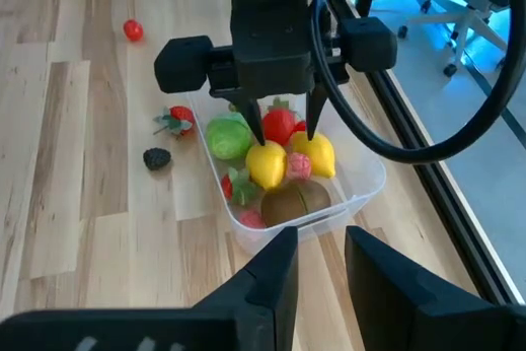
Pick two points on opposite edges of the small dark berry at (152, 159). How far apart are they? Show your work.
Actual span: about 2.6 cm
Edges: (143, 159), (170, 159)
Span in pixels = 170 - 143 = 27 px
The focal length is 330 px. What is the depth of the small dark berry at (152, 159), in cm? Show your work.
Distance from the camera = focal length * actual span / span in pixels = 330 * 2.6 / 27 = 31.8 cm
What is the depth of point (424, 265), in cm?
32.9
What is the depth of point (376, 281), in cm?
7.5
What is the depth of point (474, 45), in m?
2.018
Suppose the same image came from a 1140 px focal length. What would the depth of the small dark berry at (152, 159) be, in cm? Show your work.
Distance from the camera = focal length * actual span / span in pixels = 1140 * 2.6 / 27 = 109.8 cm
